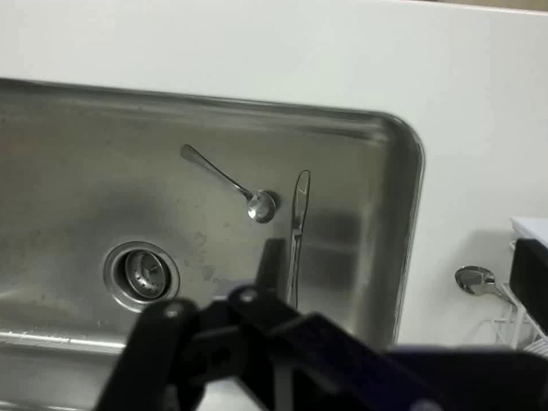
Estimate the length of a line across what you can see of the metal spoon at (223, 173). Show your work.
Physical span: about 14.4 cm
Edges: (193, 147), (272, 216)
Apparent span = sqrt((272 - 193)^2 + (216 - 147)^2) = 105 px
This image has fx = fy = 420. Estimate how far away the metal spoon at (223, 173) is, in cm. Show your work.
Depth = focal length * physical span / apparent span = 420 * 14.4 / 105 = 57.6 cm
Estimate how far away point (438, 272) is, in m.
0.47
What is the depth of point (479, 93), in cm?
40.0
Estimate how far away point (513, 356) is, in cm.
9.4
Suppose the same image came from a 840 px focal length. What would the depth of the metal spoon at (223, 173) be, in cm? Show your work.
Depth = focal length * physical span / apparent span = 840 * 14.4 / 105 = 115.2 cm
